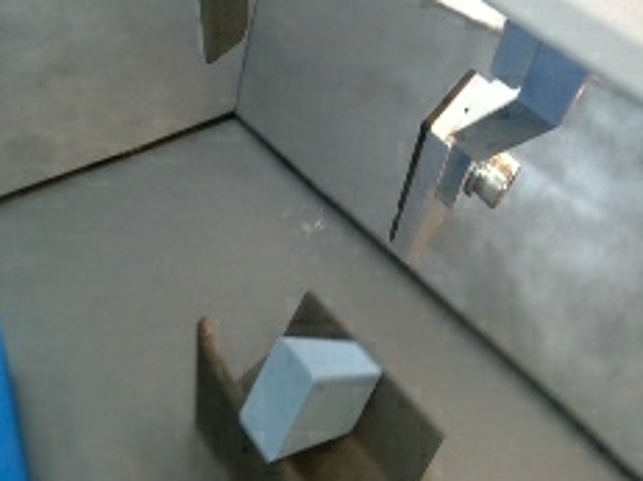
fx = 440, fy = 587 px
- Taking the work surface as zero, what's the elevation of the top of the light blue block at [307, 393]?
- ~3.8 inches
